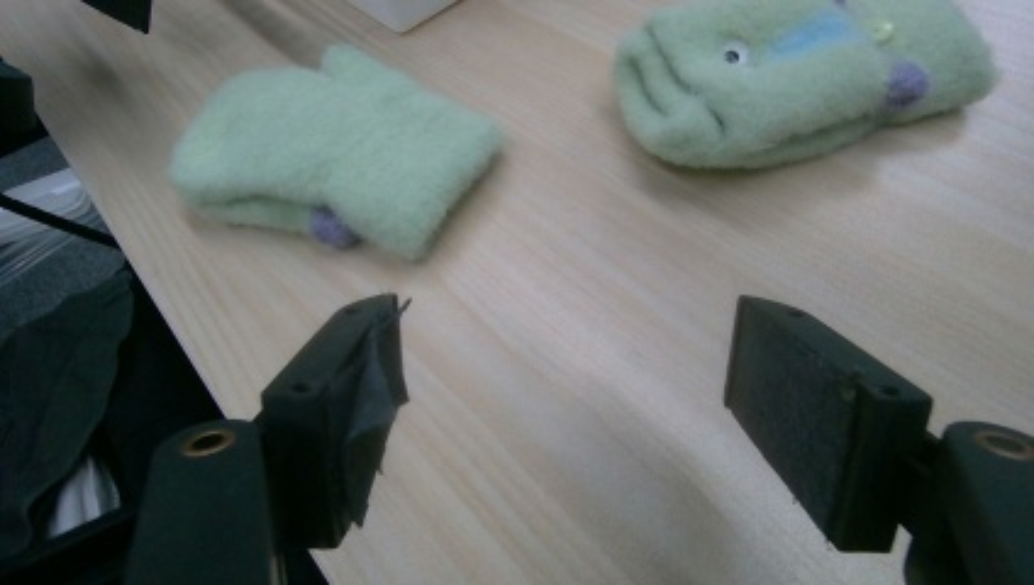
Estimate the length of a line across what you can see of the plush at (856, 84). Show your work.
Physical span ≈ 11.6 cm
Opposite edges: (615, 84), (991, 84)
Span in pixels = 991 - 615 = 376 px
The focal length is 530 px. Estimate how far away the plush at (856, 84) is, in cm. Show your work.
Depth = focal length × physical span / span in pixels = 530 × 11.6 / 376 = 16.4 cm
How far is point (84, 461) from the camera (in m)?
0.237
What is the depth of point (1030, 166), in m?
0.158
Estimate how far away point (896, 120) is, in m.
0.170
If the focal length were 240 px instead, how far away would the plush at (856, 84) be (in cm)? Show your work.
Depth = focal length × physical span / span in pixels = 240 × 11.6 / 376 = 7.4 cm
